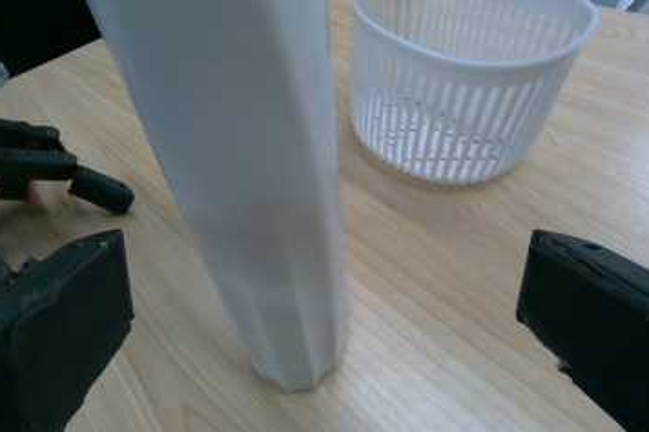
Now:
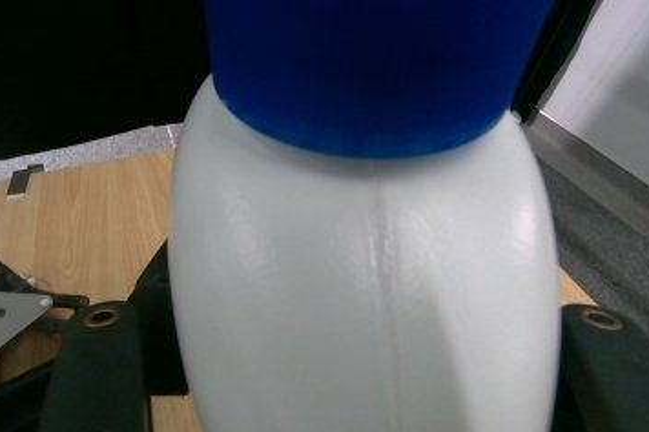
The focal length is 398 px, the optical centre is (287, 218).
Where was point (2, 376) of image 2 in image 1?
out of view
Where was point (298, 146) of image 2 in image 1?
out of view
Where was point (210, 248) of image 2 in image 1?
out of view
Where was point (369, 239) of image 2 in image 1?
out of view
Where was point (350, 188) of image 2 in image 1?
out of view
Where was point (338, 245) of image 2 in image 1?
out of view
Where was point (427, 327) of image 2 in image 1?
out of view
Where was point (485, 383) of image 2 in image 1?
out of view
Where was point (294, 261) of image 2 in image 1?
out of view
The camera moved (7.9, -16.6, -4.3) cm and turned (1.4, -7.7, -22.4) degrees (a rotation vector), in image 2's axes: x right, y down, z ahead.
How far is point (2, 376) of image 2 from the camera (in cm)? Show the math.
In image 1: out of view, so can't triangulate
Estimated depth ≈ 33.3 cm
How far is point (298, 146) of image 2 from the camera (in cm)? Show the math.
In image 1: out of view, so can't triangulate
Estimated depth ≈ 6.8 cm
